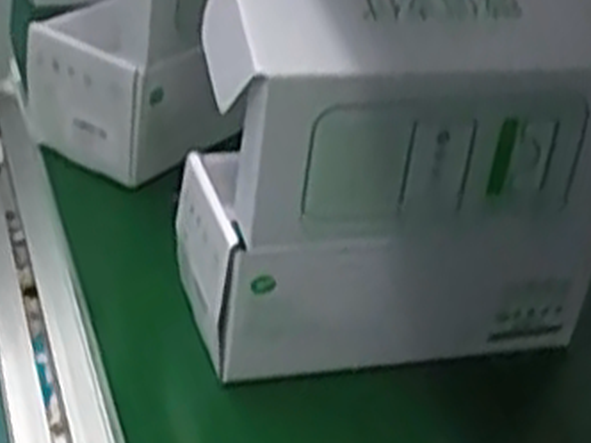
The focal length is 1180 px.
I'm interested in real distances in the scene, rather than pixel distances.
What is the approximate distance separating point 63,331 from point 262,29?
177mm

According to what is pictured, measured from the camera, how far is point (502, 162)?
1.685ft

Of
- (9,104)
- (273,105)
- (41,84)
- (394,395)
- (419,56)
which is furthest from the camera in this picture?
(9,104)

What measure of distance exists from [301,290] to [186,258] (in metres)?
0.068

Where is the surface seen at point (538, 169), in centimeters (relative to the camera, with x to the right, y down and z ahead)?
(10.6, -2.2, 52.0)

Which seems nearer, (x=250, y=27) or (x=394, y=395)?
(x=250, y=27)

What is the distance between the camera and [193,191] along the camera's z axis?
553 mm

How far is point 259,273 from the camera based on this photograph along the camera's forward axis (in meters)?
0.508

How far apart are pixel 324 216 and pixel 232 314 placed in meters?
0.060

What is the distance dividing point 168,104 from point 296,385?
184mm

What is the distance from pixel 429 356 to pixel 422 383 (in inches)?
0.80

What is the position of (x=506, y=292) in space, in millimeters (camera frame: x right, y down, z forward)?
(98, 33, 558)

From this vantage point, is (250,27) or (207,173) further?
(207,173)

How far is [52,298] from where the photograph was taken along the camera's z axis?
585mm

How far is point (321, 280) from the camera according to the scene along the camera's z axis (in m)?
0.524

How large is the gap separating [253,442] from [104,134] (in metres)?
0.194

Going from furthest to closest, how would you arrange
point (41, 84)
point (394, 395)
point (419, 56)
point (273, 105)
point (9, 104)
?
point (9, 104), point (41, 84), point (394, 395), point (419, 56), point (273, 105)

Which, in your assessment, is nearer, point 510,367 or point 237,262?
point 237,262

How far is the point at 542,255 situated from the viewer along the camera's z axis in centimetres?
54.7

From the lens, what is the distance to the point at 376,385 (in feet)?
1.904

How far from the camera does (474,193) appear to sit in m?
0.520

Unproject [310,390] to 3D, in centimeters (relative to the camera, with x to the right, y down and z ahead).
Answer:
(0.7, 8.1, 56.8)

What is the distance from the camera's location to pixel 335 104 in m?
0.468
